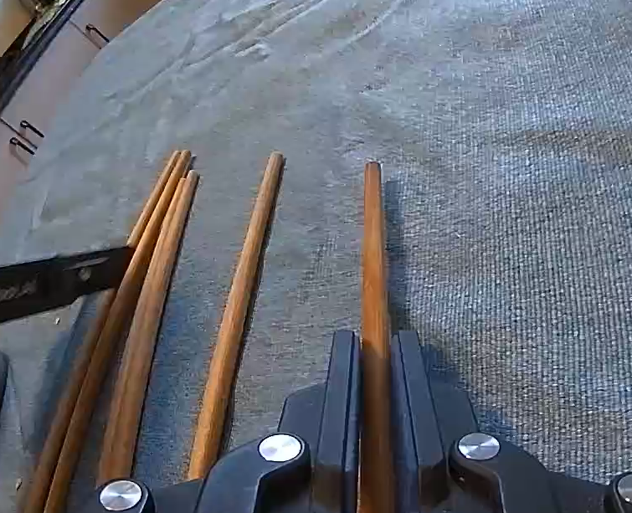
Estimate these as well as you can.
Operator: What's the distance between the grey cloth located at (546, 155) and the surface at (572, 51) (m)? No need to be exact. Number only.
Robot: 0.04
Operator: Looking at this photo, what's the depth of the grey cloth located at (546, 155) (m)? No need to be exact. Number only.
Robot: 0.13
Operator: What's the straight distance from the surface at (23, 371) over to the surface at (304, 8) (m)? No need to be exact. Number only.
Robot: 0.28
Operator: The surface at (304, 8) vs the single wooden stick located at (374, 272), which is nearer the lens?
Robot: single wooden stick located at (374, 272)
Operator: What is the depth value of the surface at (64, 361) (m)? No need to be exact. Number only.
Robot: 0.24
